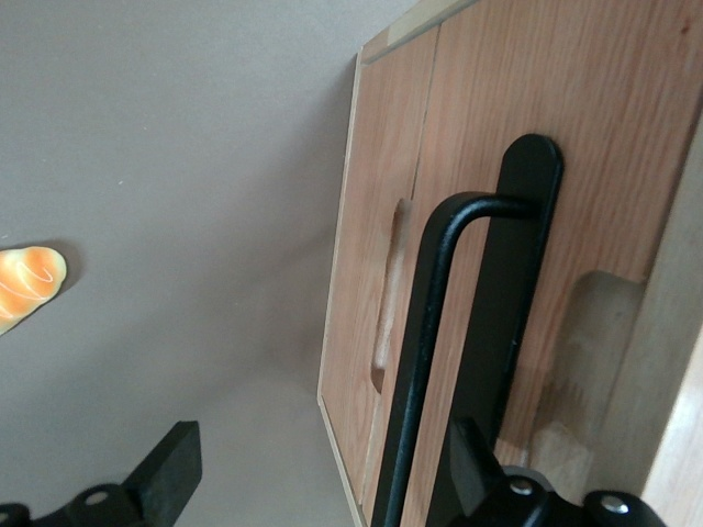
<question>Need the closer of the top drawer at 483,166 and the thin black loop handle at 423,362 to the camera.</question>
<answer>Going with the thin black loop handle.</answer>
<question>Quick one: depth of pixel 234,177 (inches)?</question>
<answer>Approximately 14.3 in.</answer>
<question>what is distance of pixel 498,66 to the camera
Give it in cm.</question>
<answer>Roughly 16.5 cm from the viewpoint.</answer>
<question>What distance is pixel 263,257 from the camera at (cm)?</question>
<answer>The camera is 38.8 cm from pixel 263,257.</answer>
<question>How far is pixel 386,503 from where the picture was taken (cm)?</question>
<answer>About 15.9 cm.</answer>
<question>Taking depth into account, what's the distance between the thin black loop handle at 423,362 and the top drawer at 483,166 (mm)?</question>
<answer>Estimated: 84 mm.</answer>
